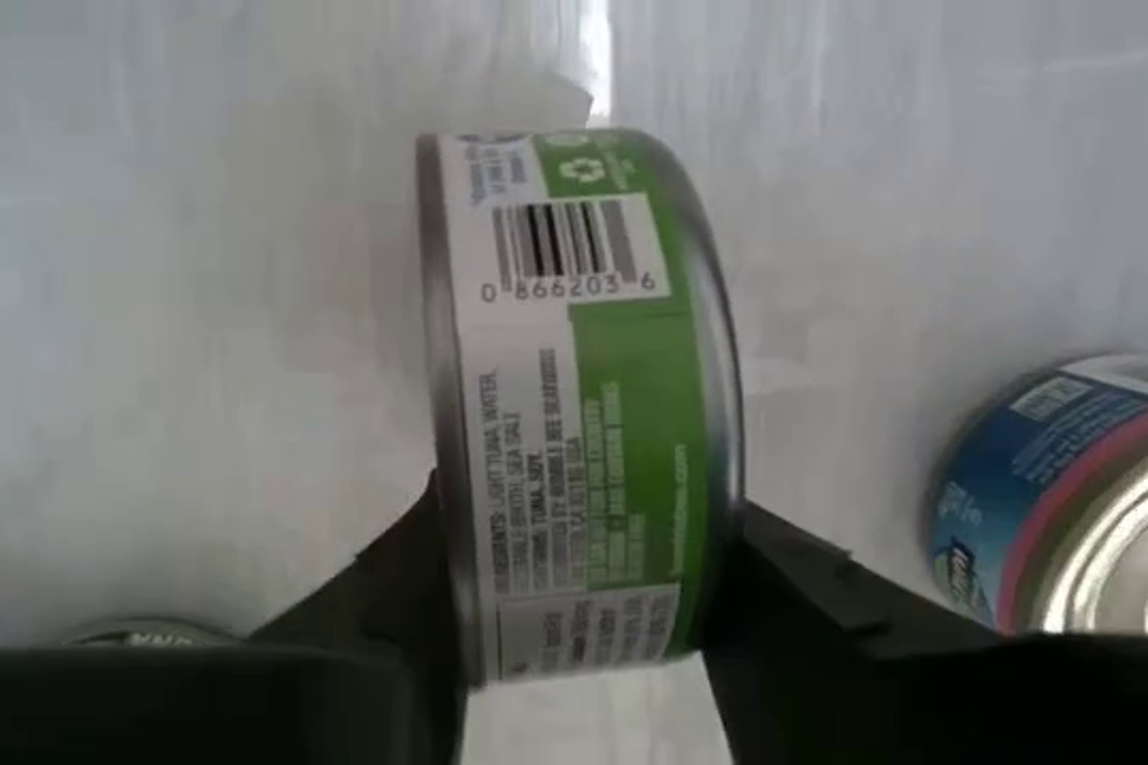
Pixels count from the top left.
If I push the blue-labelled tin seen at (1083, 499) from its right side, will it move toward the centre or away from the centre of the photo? Toward the centre.
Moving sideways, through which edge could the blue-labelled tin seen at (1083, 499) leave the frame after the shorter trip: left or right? Right.
